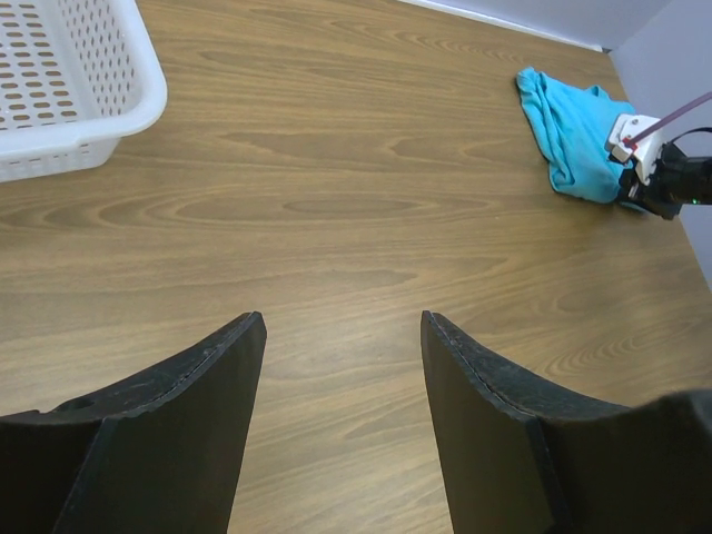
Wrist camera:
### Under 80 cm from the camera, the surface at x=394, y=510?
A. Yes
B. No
A

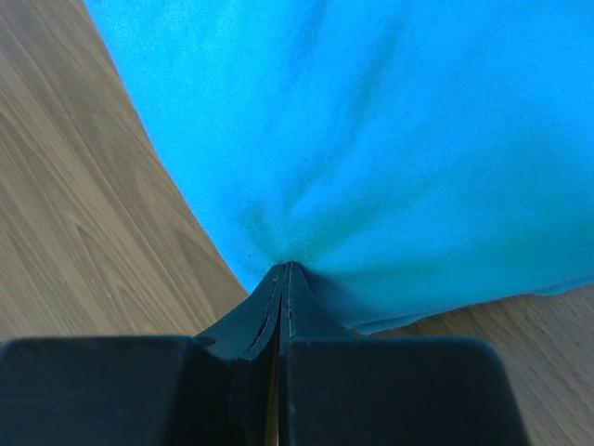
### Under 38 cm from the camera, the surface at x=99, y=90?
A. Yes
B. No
A

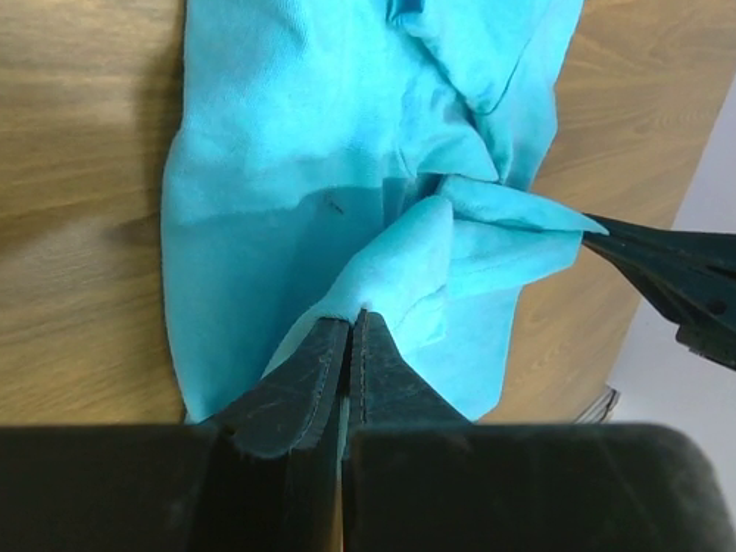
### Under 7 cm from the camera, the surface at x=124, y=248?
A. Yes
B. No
B

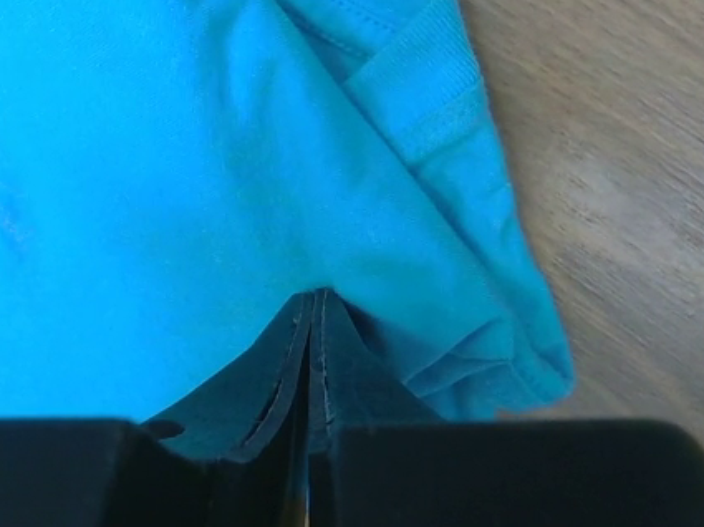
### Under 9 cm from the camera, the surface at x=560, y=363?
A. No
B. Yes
A

